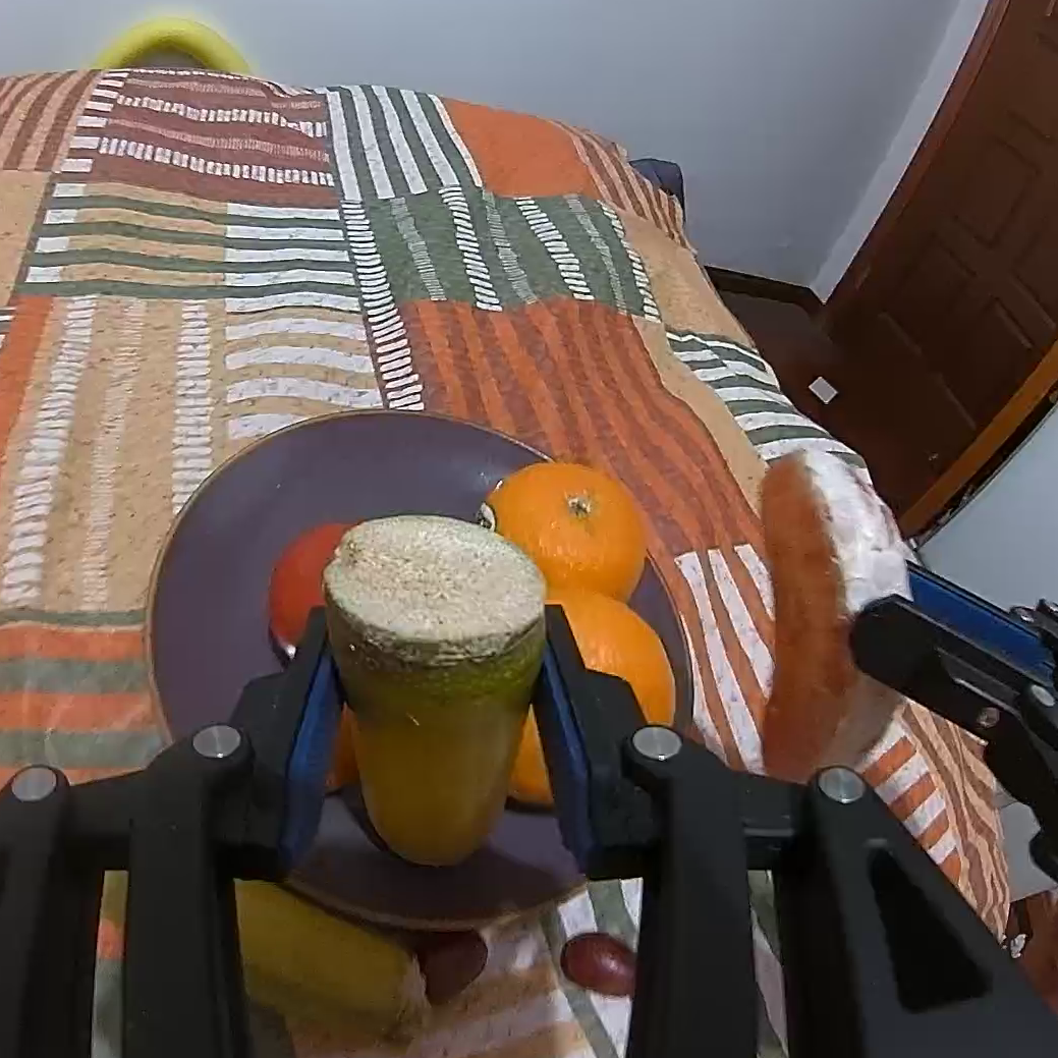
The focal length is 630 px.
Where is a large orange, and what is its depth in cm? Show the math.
Pixel: (566, 513)
Endpoints: (485, 508), (643, 542)
Apparent size = sqrt((643 - 485)^2 + (542 - 508)^2) = 162 px
Physical size: about 6.1 cm
Depth = focal length * physical size / apparent size = 630 * 6.1 / 162 = 23.7 cm
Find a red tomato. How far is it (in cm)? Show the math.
Pixel: (294, 582)
Endpoints: (277, 644), (320, 524)
Apparent size = sqrt((320 - 277)^2 + (644 - 524)^2) = 127 px
Physical size: about 4.0 cm
Depth = focal length * physical size / apparent size = 630 * 4.0 / 127 = 19.8 cm
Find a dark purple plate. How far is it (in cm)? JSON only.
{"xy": [368, 463], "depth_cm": 25.4}
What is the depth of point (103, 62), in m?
0.863
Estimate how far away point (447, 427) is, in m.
0.273
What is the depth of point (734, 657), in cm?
25.7
